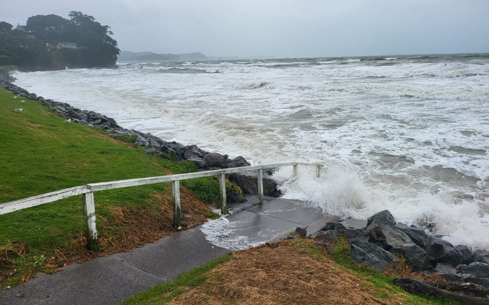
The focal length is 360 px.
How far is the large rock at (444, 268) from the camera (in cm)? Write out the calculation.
Endpoints: (434, 268), (457, 270)
True size: about 34.6 cm
Apparent size = sqrt((457 - 434)^2 + (270 - 268)^2) = 23 px
Depth = focal length * true size / apparent size = 360 * 34.6 / 23 = 541.6 cm
